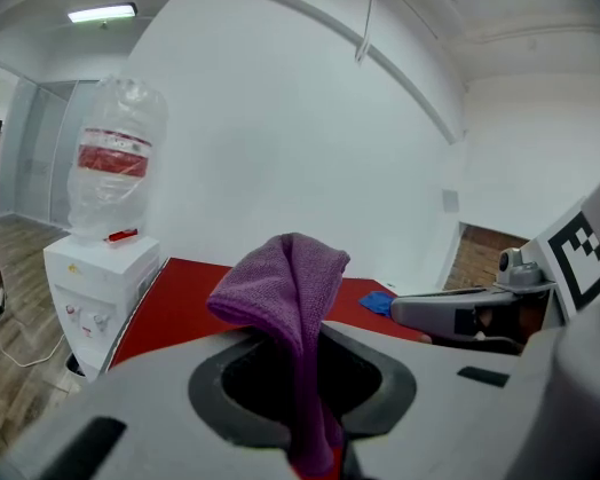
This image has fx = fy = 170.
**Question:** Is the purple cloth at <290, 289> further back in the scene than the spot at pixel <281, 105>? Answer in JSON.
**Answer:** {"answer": false}

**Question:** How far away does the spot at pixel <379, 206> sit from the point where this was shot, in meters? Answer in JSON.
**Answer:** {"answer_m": 1.011}

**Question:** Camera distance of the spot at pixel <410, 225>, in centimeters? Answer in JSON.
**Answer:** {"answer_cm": 119.7}

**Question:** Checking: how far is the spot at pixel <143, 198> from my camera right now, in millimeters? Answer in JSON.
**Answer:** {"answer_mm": 404}

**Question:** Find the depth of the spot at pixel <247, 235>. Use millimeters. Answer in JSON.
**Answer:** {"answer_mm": 742}

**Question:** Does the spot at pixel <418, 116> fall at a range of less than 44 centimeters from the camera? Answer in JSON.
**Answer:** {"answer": false}

